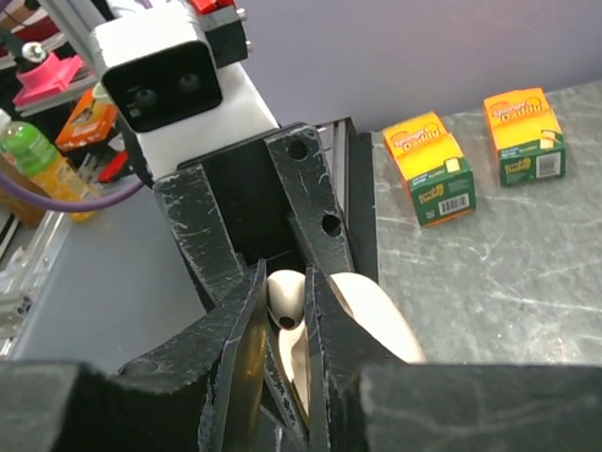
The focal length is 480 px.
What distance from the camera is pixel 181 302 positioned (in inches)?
25.37

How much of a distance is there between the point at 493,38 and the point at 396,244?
0.319 m

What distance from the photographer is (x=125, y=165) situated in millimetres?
900

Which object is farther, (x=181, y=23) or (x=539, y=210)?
(x=539, y=210)

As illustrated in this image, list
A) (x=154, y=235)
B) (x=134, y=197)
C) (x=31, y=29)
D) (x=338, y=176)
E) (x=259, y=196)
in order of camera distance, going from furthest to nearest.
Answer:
(x=31, y=29)
(x=134, y=197)
(x=154, y=235)
(x=338, y=176)
(x=259, y=196)

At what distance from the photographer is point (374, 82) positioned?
27.87 inches

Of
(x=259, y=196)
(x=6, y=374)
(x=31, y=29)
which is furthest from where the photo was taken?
(x=31, y=29)

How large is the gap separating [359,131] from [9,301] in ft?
2.013

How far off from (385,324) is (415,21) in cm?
59.3

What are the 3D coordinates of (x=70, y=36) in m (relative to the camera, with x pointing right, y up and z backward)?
(-0.312, 0.257, -0.642)

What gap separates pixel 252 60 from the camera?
0.697m

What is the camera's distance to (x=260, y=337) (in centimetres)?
11.8

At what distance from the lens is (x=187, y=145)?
0.208m

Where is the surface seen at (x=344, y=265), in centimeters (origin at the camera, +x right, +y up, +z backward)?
(1.7, -1.5, -18.1)

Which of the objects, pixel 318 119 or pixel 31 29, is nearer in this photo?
pixel 318 119

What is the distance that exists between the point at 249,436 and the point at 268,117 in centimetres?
14.7

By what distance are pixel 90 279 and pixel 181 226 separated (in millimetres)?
631

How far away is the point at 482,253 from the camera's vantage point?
533mm

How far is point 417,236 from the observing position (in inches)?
22.82

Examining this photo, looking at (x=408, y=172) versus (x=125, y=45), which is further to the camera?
(x=408, y=172)

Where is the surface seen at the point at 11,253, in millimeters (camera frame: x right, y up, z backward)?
(-1507, -143, -2488)

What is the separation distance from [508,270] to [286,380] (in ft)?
1.361

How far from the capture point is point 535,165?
0.550 m
